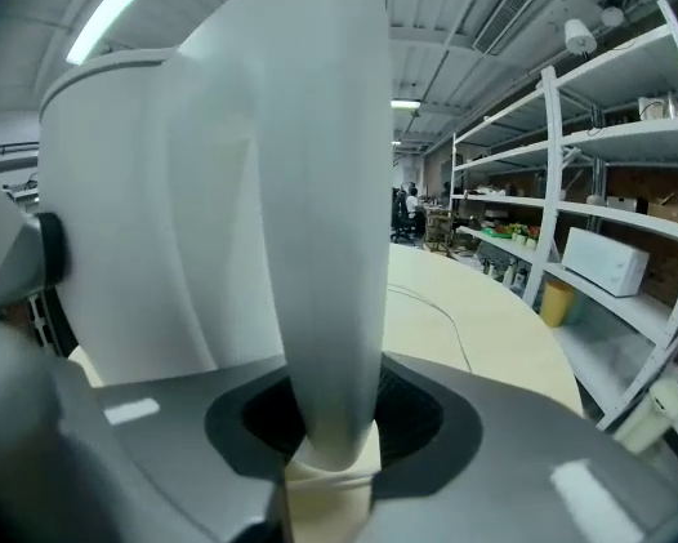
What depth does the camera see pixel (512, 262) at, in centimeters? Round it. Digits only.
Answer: 145
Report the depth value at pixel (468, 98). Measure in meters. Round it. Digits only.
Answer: 2.28
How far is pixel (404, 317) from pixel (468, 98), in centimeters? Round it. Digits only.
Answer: 427
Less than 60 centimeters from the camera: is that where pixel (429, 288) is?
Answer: yes
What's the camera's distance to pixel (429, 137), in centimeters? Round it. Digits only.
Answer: 389
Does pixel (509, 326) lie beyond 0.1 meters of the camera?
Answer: yes
